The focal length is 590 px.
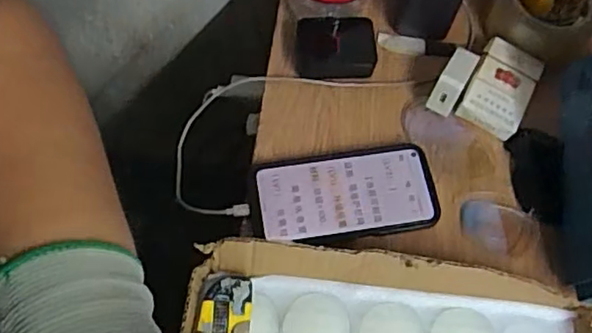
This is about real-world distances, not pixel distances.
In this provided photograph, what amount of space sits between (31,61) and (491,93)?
42.3cm

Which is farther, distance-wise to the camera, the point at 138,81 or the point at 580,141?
the point at 138,81

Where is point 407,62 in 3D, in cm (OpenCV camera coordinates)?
(11.5, -10.7, 61.1)

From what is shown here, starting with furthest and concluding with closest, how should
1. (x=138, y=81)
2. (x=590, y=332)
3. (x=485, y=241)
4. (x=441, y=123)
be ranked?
(x=138, y=81) → (x=441, y=123) → (x=485, y=241) → (x=590, y=332)

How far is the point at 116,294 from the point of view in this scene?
8.91 inches

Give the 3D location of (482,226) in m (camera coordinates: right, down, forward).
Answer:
(0.167, 0.054, 0.531)

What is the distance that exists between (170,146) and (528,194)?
0.618 metres

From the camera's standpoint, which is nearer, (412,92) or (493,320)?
(493,320)

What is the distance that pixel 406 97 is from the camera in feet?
1.946

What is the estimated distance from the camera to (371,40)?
58.7 centimetres

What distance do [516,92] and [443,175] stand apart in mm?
112

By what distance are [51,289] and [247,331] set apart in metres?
0.256

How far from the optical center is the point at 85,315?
213mm

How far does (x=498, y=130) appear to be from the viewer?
567 mm

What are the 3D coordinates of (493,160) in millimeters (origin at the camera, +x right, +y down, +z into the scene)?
(188, -6, 562)

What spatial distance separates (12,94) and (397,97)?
40.0 centimetres

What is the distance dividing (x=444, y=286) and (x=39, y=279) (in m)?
0.342

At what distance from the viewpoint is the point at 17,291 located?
0.707ft

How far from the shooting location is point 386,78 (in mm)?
600

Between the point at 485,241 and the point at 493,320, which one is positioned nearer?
the point at 493,320

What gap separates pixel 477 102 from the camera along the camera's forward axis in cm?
56.5

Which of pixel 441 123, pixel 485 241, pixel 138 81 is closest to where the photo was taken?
pixel 485 241

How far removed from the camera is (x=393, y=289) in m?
0.481
